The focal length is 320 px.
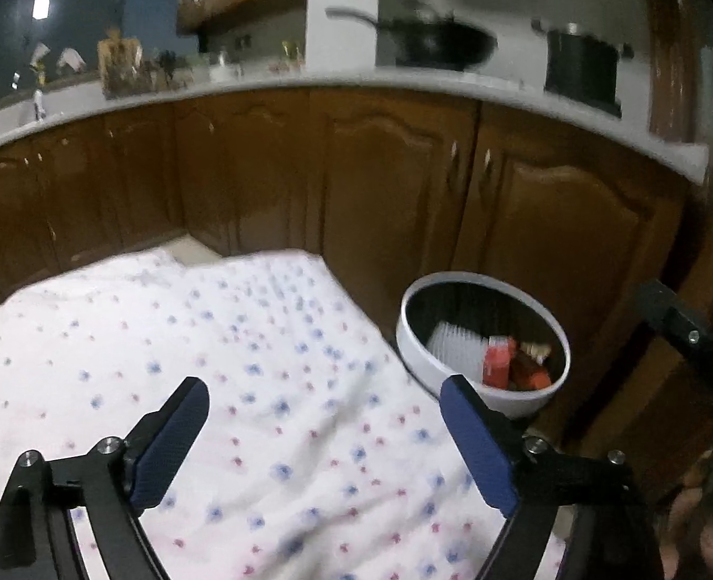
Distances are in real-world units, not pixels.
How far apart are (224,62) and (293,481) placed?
172.7 cm

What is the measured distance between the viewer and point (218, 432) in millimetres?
216

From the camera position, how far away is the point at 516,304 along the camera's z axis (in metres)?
0.387

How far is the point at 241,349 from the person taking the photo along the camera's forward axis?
295 mm

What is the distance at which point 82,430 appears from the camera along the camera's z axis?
18.0 cm

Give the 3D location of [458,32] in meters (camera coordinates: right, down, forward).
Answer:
(0.288, -0.659, 0.611)

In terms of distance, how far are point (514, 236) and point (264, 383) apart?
55.1 cm

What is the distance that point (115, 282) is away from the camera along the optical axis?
36.1cm

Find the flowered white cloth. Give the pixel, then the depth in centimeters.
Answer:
(211, 367), 27.0 centimeters

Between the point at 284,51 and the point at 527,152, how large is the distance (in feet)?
4.697

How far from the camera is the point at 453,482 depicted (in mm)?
197

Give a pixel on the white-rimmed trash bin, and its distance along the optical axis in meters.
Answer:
(482, 283), 0.401 meters

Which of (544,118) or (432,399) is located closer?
(432,399)

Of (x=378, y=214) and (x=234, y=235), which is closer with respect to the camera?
(x=378, y=214)

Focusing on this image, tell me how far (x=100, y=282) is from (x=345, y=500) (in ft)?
1.581

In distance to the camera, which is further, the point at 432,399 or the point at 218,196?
the point at 218,196

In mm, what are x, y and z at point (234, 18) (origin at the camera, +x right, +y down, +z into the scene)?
(-637, -1558, 1262)

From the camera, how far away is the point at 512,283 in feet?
2.078

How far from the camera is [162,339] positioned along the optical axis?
0.289 meters
